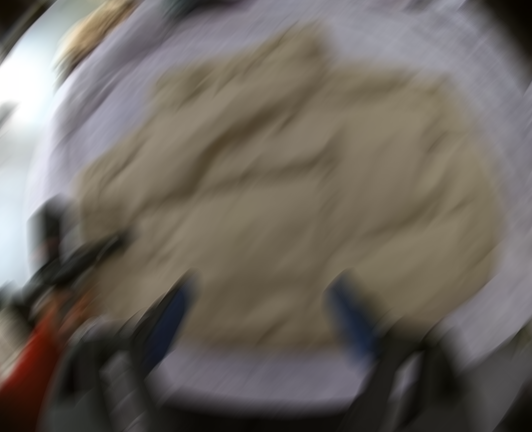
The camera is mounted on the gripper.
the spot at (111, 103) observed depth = 31.2 centimeters
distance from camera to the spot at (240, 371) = 17.0 centimeters
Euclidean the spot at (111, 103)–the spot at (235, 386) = 58.8 centimeters
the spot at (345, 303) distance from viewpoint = 8.5 centimeters
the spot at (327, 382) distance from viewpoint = 14.7 centimeters
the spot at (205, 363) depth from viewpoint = 18.1 centimeters
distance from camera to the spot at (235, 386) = 17.0 centimeters
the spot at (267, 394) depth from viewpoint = 16.0 centimeters
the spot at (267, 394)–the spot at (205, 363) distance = 7.7 centimeters
